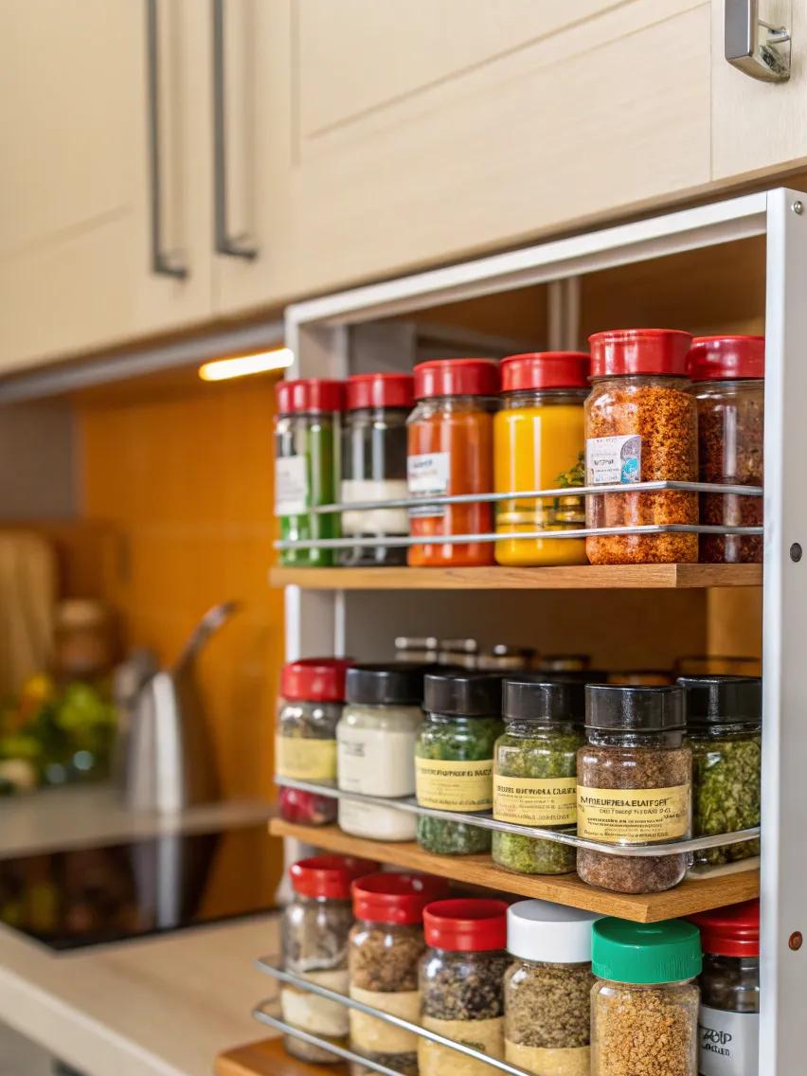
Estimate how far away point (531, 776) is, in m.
0.809
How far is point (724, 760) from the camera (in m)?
0.792
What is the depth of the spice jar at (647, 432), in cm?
76.3
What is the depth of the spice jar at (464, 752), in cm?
87.3
